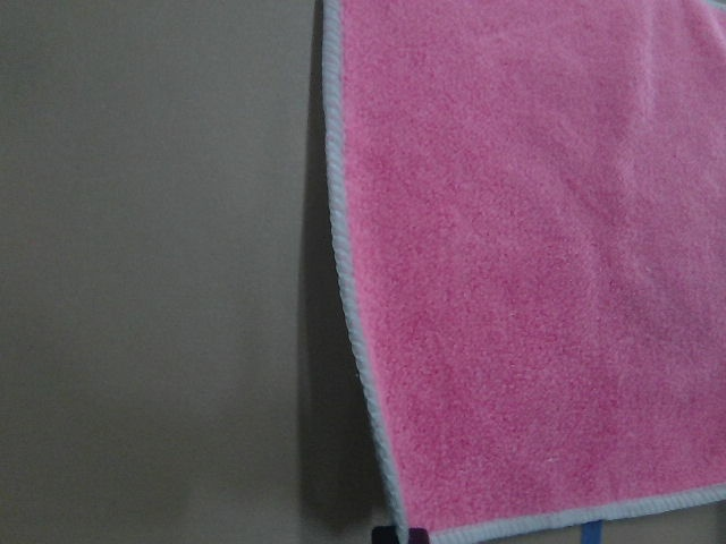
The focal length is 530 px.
Need the camera-distance difference: the towel at (533, 261) minus the spot at pixel (200, 124). Use centimetres.
3.7 cm
Give me the depth of the spot at pixel (565, 45). Use centimetres.
22.9 cm
How far away does the spot at pixel (278, 287) sit from the point where this was shot? Use centimetres.
17.3 cm
which of the spot at pixel (292, 155) and the spot at pixel (693, 221) does the camera see from farther away
The spot at pixel (693, 221)
I'd like the distance from the camera to the spot at pixel (298, 328). Use centimetres.
17.4 cm
Kindly provide the distance between the spot at pixel (278, 287) and the towel at (533, 261). Use centimetres.
10.2 cm
From where this photo was taken, how far away is the spot at pixel (504, 445)? Use centimetres.
19.5 cm
